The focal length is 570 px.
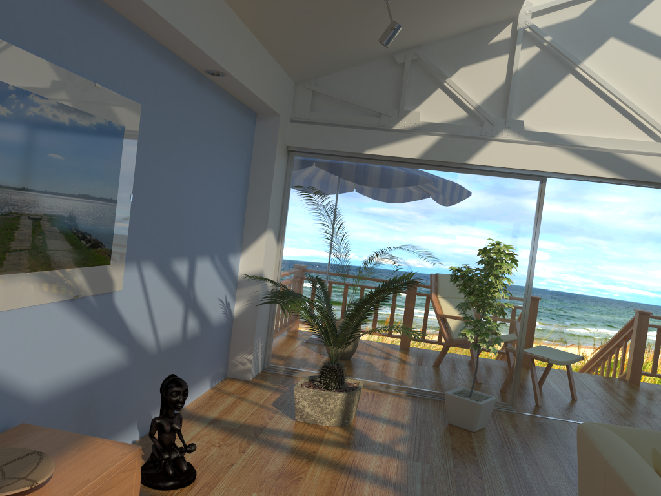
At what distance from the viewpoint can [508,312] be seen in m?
4.81

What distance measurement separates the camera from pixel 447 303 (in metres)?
4.89

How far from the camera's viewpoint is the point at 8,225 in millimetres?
2057

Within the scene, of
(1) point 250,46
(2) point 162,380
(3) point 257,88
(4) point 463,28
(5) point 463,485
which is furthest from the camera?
(4) point 463,28

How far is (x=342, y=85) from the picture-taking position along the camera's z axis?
4.97 meters

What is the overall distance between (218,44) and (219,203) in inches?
48.3

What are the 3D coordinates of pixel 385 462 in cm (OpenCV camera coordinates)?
(33, 128, 341)

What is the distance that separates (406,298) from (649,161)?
2199 millimetres

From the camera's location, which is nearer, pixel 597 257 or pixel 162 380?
pixel 162 380

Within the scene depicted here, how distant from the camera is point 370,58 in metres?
4.84

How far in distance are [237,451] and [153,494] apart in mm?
676

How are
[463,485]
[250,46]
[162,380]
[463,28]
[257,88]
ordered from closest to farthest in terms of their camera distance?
[463,485] < [162,380] < [250,46] < [257,88] < [463,28]

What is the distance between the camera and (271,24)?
370 centimetres

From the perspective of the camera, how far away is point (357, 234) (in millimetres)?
5005

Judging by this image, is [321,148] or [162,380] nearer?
[162,380]

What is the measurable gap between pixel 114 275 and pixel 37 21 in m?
1.20

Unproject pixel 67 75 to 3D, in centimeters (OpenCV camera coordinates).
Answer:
(-104, -68, 227)

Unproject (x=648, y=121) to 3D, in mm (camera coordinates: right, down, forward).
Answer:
(2512, -1002, 4523)

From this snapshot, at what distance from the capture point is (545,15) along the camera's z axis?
4.69 meters

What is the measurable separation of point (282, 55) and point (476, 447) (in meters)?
3.11

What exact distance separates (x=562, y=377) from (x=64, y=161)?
5692mm

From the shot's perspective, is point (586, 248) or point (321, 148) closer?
point (321, 148)

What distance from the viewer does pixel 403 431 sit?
13.1 ft
